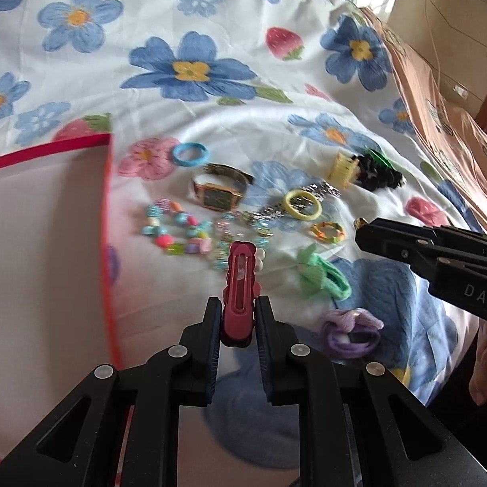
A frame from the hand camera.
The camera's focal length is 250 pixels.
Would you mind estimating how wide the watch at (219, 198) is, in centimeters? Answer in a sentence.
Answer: The width across the watch at (219, 198) works out to 5.6 cm.
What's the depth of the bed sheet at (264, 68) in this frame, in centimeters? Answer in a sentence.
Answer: The estimated depth of the bed sheet at (264, 68) from the camera is 48.6 cm.
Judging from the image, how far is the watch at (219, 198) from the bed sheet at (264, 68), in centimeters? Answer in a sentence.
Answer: As the crow flies, the watch at (219, 198) to the bed sheet at (264, 68) is 46.7 cm.
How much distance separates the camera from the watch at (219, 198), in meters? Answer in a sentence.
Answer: From the lens, the watch at (219, 198) is about 0.225 m away.
